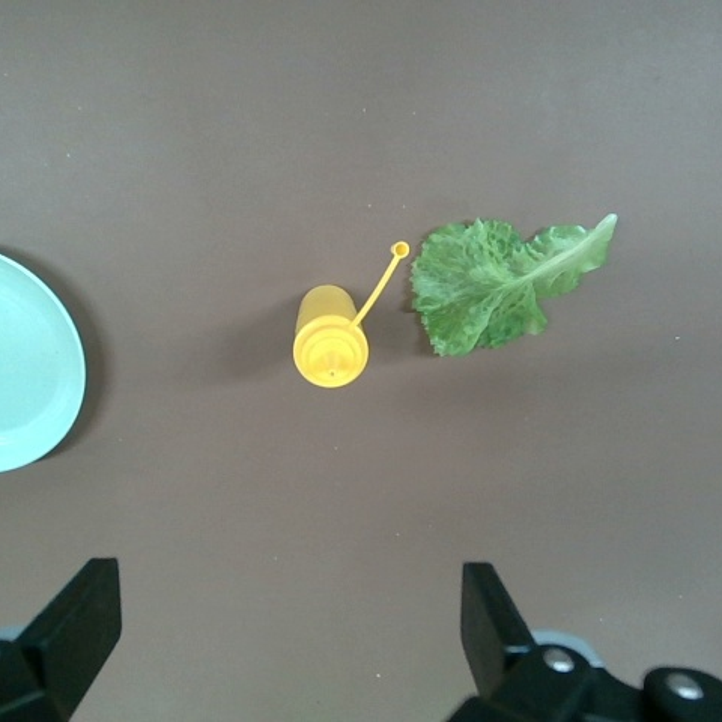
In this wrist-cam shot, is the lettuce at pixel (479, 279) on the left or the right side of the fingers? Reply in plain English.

Measured against the claw, the lettuce at pixel (479, 279) lies right.

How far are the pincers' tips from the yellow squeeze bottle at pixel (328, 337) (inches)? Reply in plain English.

The distance separating the yellow squeeze bottle at pixel (328, 337) from the fingertips is 8in.

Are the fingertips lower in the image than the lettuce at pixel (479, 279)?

Yes.

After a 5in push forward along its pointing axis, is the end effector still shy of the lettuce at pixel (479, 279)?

Yes

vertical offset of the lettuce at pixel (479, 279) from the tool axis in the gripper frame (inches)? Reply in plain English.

In the gripper frame, the vertical correction needed to align with the lettuce at pixel (479, 279) is 4in up.

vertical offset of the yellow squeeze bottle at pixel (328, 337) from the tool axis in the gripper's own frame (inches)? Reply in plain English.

In the gripper frame, the vertical correction needed to align with the yellow squeeze bottle at pixel (328, 337) is 2in up.

